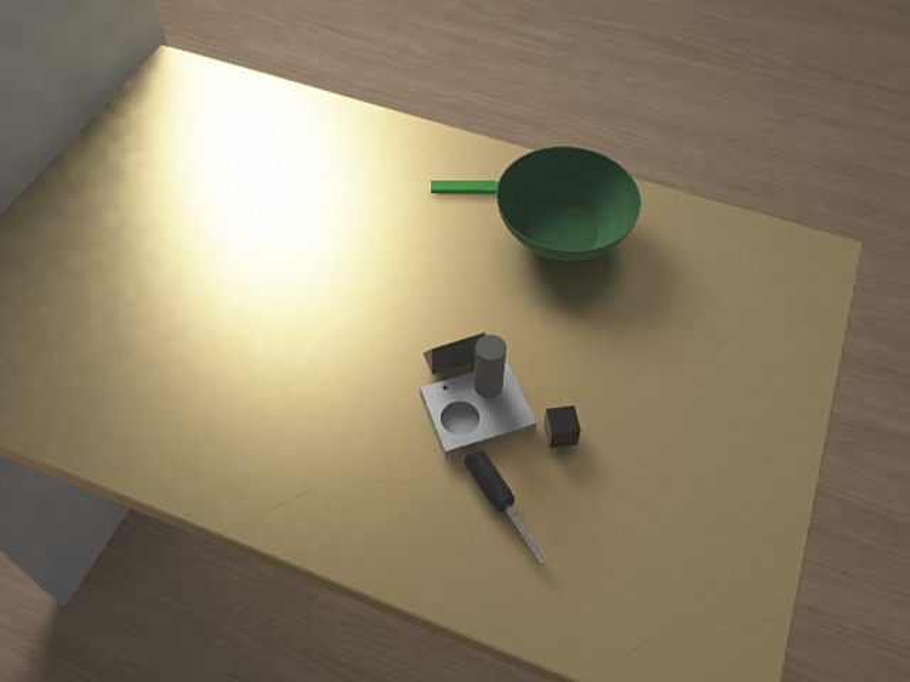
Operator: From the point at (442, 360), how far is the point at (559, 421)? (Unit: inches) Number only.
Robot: 5
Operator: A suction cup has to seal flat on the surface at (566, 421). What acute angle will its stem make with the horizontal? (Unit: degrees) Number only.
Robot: 90
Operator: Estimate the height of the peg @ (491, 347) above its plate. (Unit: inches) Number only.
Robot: 3
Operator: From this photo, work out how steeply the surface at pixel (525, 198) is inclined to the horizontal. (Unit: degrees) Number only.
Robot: 48
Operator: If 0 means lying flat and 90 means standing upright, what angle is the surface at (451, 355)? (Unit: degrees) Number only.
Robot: 90
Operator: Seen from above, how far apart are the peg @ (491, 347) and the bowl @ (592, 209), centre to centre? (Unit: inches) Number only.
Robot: 9
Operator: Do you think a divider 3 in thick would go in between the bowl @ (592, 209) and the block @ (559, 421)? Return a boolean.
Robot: true
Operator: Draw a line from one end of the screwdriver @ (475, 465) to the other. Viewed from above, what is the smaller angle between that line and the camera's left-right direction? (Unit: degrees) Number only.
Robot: 60
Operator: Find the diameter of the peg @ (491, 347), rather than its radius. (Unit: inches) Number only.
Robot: 1
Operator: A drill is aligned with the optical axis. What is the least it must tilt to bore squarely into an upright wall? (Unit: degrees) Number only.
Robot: 55
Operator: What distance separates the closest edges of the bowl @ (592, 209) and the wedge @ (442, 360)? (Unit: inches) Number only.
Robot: 5
